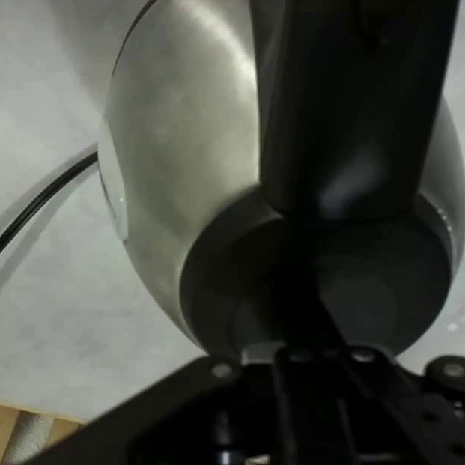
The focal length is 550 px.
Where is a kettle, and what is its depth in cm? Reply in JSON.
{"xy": [283, 174], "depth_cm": 14.2}
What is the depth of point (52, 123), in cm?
35.6
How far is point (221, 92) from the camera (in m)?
0.166
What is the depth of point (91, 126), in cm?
35.8
